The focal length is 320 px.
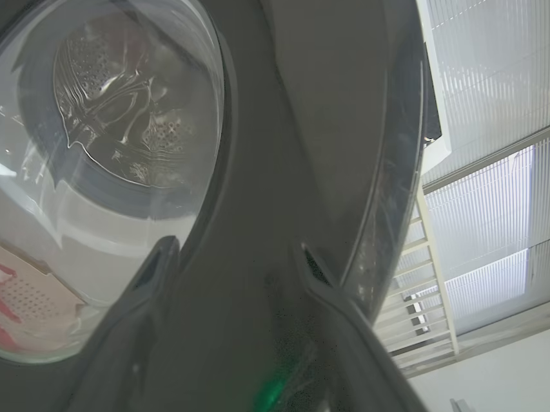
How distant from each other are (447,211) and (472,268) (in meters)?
0.56

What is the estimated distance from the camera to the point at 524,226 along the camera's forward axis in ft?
6.94

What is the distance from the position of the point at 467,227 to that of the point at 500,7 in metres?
1.20

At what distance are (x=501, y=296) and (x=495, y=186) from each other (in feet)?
3.29

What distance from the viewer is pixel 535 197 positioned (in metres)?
2.01

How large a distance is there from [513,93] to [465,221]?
763mm

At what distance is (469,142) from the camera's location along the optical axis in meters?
1.78

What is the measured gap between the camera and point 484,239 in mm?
2146

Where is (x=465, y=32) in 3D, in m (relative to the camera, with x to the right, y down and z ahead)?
(0.844, -0.772, 1.487)

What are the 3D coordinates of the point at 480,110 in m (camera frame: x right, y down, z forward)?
(1.021, -0.479, 1.691)

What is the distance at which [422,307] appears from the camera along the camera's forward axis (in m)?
2.32

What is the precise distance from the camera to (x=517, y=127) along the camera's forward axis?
5.768 ft

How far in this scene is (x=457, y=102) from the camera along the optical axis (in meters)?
1.66

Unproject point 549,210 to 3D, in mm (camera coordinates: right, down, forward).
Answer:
(1664, 31, 2065)

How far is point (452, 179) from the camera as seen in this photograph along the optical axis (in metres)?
1.89

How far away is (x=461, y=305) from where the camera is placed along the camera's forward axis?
2458 millimetres
